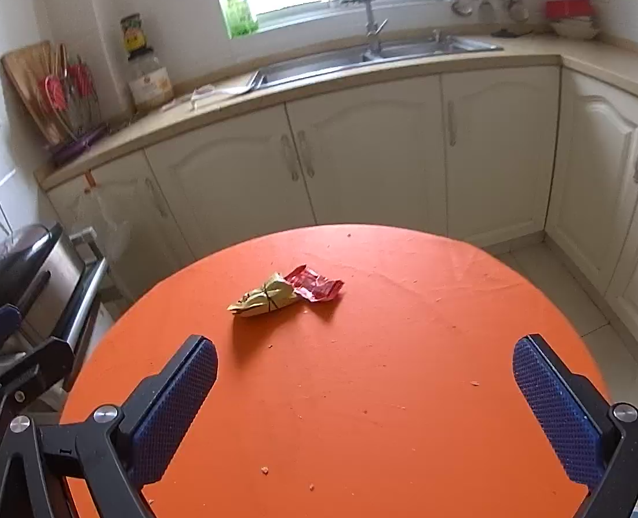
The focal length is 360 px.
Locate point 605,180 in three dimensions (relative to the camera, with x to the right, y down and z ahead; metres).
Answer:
(0.760, -0.200, 0.710)

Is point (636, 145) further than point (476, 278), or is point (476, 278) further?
point (636, 145)

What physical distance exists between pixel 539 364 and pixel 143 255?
3.706 feet

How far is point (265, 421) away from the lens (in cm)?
26.3

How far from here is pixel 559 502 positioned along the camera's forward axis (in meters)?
0.152

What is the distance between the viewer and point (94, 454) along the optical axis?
0.191 ft

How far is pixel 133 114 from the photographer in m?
1.075

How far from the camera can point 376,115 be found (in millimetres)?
821

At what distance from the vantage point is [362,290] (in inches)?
13.62

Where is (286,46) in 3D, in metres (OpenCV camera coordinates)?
(-0.136, -0.759, 1.119)

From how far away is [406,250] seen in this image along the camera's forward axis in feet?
1.229

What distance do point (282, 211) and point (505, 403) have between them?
0.826 metres

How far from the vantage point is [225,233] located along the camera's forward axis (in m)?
1.008

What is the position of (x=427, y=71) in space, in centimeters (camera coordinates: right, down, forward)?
(25.5, -45.3, 74.9)

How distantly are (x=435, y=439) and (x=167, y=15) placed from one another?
4.701ft

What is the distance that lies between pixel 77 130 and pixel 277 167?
0.695 meters

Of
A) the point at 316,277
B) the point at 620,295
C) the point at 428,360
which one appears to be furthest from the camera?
the point at 620,295

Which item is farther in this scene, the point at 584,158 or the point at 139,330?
the point at 584,158

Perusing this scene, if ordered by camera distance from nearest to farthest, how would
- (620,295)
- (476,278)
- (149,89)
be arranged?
(476,278), (620,295), (149,89)

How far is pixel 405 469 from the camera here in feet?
0.685

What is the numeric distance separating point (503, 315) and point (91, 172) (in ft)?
3.338

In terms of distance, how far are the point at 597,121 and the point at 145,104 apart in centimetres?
139.6

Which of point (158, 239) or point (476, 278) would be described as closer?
point (476, 278)
